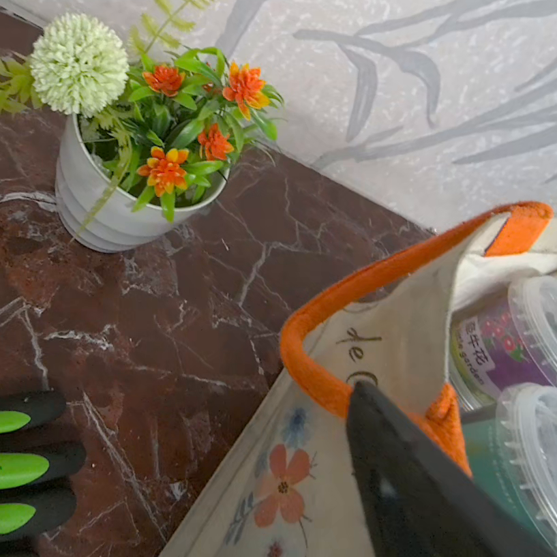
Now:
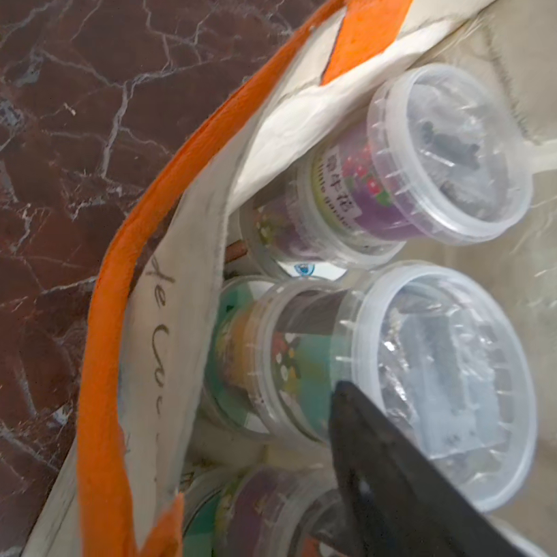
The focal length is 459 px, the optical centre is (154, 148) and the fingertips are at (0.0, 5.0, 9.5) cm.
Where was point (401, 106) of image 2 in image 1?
[534, 293]
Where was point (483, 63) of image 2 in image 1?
out of view
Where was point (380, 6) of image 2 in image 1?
[528, 221]
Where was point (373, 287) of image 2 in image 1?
[520, 394]
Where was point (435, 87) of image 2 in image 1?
[553, 295]
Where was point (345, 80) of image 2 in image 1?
[496, 263]
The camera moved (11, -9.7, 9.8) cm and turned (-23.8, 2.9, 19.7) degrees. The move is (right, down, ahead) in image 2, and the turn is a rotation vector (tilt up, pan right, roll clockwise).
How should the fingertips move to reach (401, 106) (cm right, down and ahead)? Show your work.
In image 1: (534, 293)
Lens distortion: small, but non-square pixels can throw off triangulation
Depth by eye ~ 17.7 cm
Right of the camera = (x - centre x) * depth / focal length = (401 - 154) * 17.7 / 459 = 9.5 cm
Down from the camera = (y - centre y) * depth / focal length = (106 - 148) * 17.7 / 459 = -1.6 cm
Offset = (right, down, depth) - fingertips = (9.5, -1.6, 17.7) - (0.0, 5.0, 9.5) = (9.5, -6.6, 8.2) cm
Between the fingers? no
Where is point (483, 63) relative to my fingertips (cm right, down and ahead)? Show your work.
In image 1: out of view, so can't triangulate
Depth by eye ~ 19.5 cm
Right of the camera ~ 14.0 cm
Down from the camera ~ -3.4 cm
Offset = (right, down, depth) - fingertips = (14.0, -3.4, 19.5) - (0.0, 5.0, 9.5) = (14.0, -8.4, 10.0) cm
Between the fingers? no
